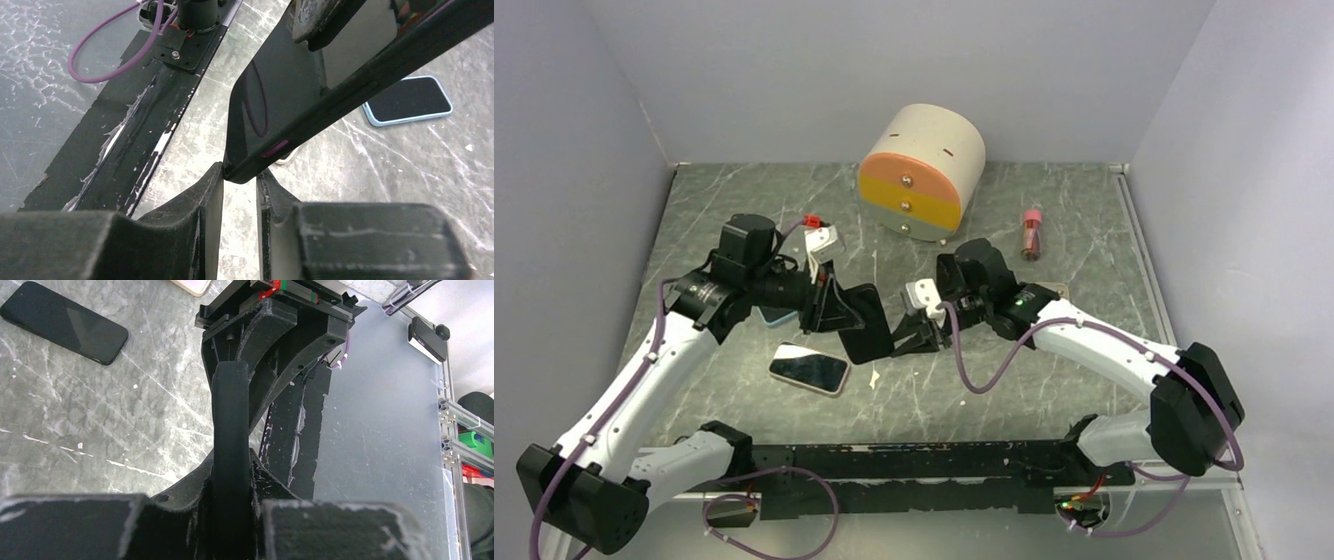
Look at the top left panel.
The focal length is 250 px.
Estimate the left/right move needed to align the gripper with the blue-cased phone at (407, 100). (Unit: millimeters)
Close to 257 millimeters to the right.

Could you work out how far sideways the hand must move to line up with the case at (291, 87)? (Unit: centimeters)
2.2 centimeters to the right.

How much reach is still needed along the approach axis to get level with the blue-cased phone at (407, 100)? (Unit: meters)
0.227 meters ahead.

